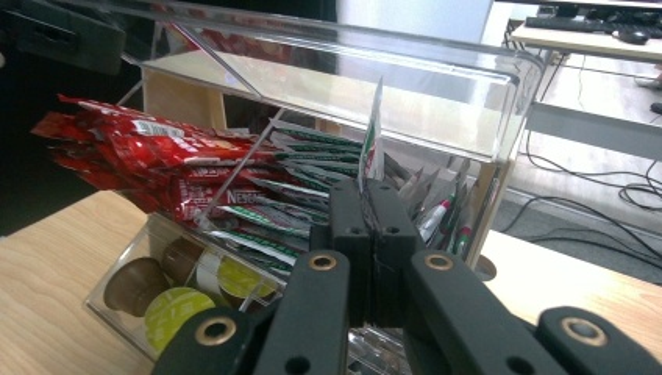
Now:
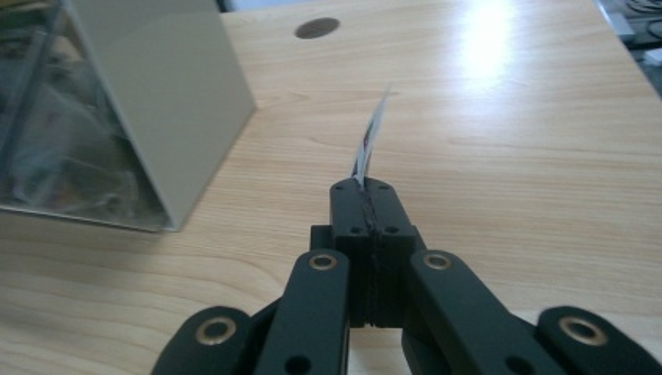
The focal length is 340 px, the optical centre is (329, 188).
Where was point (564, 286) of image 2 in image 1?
out of view
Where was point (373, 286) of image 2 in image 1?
on the gripper
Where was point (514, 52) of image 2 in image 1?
out of view
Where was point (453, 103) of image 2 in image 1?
out of view
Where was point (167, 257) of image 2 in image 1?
out of view
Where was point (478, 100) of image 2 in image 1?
out of view
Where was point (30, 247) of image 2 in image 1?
out of view
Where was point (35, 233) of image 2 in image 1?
out of view
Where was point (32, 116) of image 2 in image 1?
out of view
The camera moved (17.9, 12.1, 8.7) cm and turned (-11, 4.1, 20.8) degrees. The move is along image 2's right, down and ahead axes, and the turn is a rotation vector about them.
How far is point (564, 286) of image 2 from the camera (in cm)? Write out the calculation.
Match in image 1: out of view, so can't triangulate
Depth: about 14.2 cm
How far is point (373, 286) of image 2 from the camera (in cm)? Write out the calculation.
Match in image 1: it moves with the camera, so can't triangulate
Depth: about 7.9 cm
